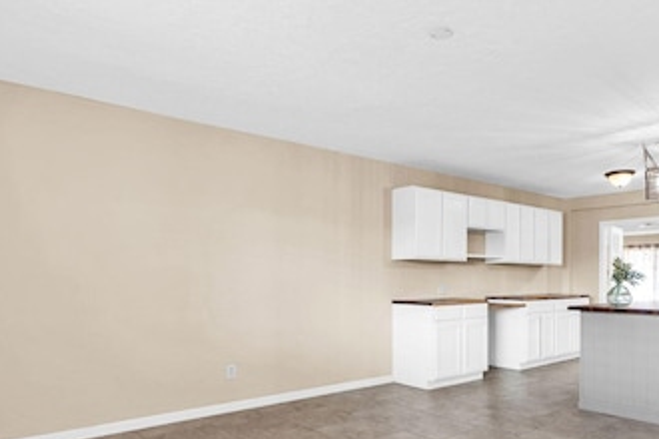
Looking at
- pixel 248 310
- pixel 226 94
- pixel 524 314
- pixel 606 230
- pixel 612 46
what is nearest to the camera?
pixel 612 46

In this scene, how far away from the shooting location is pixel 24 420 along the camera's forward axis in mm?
3846

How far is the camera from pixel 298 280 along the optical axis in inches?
206

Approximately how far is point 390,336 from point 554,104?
308 cm

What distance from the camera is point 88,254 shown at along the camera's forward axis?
13.8 ft

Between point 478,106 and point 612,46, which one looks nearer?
point 612,46

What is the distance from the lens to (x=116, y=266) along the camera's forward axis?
4.32 m

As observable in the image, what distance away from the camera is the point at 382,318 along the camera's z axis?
581 centimetres

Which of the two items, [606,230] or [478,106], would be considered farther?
[606,230]

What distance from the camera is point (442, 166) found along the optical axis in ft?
20.6

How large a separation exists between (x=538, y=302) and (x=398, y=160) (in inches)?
102

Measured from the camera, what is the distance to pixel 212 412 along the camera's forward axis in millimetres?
4580

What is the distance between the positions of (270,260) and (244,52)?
2172mm

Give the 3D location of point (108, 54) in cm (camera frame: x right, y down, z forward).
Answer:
(-128, -96, 354)

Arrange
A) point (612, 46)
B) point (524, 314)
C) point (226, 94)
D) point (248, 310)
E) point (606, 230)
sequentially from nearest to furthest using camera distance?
point (612, 46) < point (226, 94) < point (248, 310) < point (524, 314) < point (606, 230)

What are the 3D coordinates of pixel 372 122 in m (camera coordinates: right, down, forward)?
(0.41, -0.82, 4.68)

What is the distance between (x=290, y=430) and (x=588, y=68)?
3356 millimetres

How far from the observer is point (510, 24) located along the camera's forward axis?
2.84m

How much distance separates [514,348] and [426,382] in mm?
1685

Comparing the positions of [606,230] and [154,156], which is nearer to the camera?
[154,156]

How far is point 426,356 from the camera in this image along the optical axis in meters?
5.38

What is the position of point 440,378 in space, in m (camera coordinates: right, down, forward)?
(1.20, 1.70, 5.33)

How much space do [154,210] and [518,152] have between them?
3.57 meters
